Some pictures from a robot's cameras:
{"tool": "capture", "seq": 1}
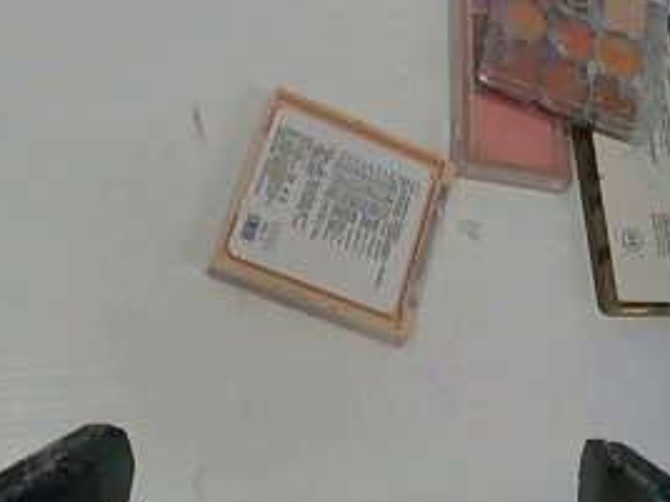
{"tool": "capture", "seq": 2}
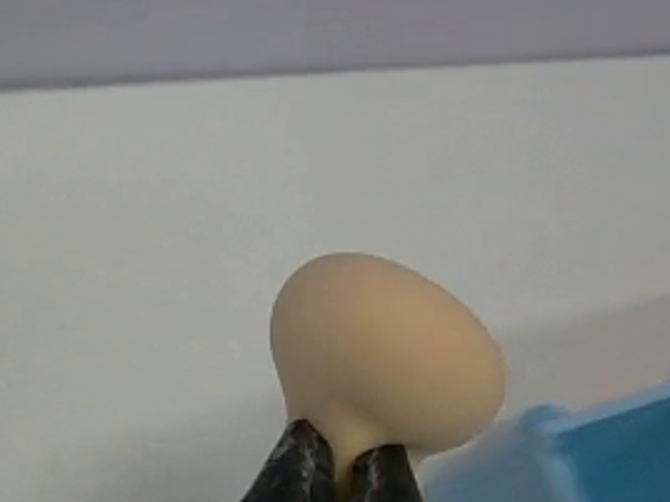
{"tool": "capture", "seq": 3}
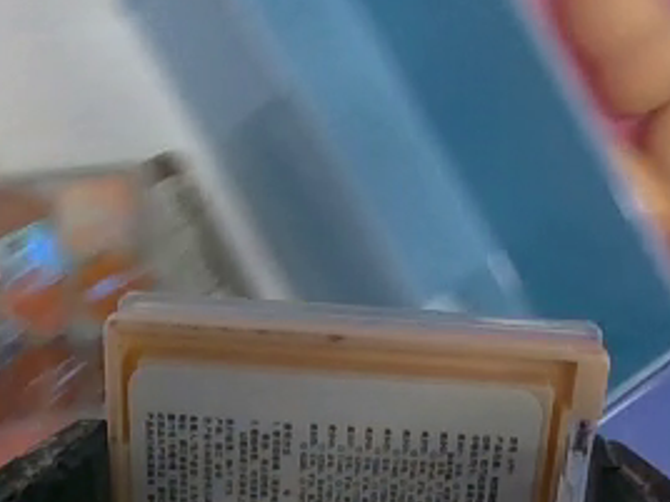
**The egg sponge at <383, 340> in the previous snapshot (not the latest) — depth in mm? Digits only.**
133

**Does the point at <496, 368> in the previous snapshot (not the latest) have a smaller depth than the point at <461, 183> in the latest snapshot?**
Yes.

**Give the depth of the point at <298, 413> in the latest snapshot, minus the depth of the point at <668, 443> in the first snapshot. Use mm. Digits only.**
-218

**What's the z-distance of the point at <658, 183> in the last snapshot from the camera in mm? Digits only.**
324

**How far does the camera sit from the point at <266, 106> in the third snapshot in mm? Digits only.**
249

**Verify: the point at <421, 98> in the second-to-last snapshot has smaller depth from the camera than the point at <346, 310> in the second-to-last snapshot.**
No.

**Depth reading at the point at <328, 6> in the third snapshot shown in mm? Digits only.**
322

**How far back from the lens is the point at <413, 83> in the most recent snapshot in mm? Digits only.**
321

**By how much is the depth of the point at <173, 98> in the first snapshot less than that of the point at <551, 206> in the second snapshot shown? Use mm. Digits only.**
92

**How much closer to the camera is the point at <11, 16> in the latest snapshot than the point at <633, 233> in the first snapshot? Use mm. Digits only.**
75

